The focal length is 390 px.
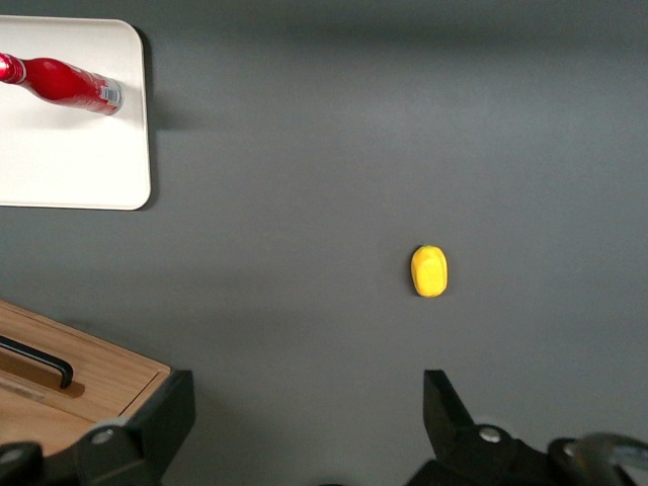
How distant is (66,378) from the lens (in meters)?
0.51

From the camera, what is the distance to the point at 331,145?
57.5 centimetres

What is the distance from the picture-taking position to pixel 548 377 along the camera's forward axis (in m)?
0.65

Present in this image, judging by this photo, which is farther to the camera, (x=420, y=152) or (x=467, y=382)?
(x=467, y=382)

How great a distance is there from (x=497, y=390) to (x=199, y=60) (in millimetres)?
699

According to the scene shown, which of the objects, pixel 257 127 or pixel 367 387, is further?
pixel 367 387

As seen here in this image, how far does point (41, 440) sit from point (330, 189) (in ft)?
1.58

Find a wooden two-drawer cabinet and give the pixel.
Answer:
(77, 375)

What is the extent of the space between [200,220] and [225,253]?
6.3 centimetres

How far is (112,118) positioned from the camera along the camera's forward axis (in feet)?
1.87

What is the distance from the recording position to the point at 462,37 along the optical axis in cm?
54.3

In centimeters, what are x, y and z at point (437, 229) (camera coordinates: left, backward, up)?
(-16.7, -59.9, 2.2)

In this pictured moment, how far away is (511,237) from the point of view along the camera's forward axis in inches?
23.61

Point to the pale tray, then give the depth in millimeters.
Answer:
[72, 163], 584 millimeters

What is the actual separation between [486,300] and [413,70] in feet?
1.21

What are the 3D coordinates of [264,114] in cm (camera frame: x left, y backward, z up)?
(9.3, -56.7, 18.7)

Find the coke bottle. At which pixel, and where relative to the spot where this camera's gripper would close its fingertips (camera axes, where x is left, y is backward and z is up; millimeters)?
(61, 81), offset (297, -288, 239)

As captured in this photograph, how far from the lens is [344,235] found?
1.975 feet

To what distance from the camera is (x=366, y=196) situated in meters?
0.59

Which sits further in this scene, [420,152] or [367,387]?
[367,387]
